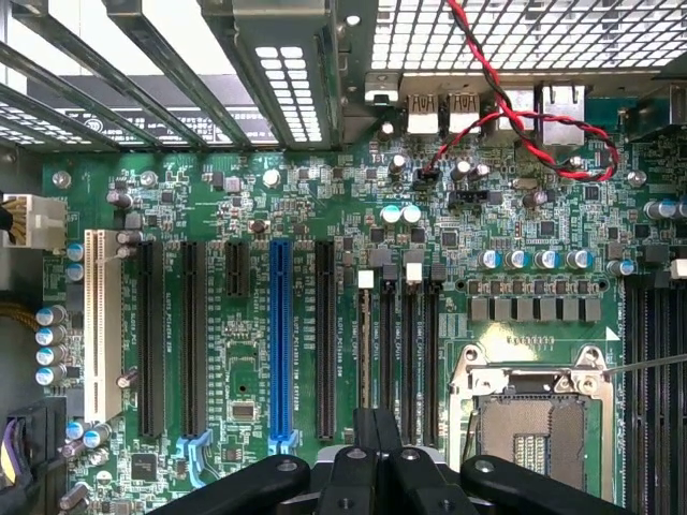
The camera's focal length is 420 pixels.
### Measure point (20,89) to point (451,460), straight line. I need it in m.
0.264 m

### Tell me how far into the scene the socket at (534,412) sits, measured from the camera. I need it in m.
0.198 m

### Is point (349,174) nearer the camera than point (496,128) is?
No

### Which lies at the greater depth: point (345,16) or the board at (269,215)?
The board at (269,215)

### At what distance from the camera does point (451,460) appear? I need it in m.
0.198 m

